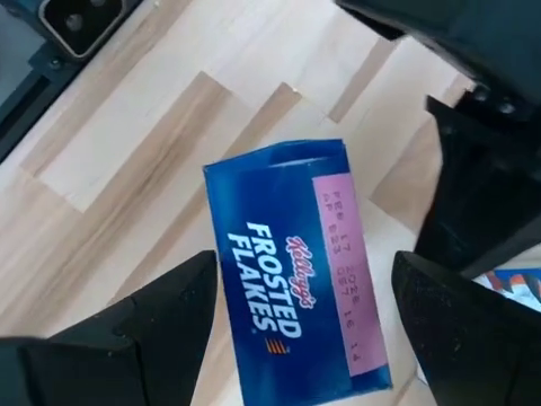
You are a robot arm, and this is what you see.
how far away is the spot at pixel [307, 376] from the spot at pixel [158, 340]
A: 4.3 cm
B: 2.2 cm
A
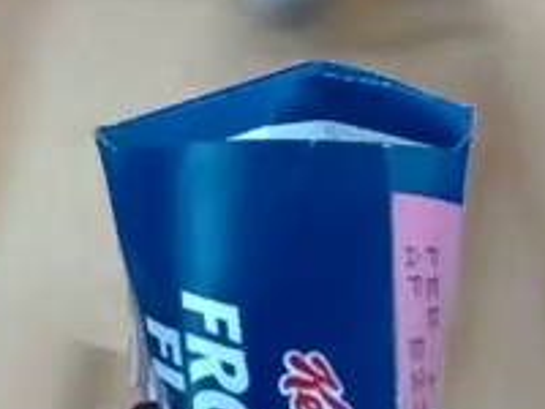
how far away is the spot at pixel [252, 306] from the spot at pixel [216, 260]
0.5 cm
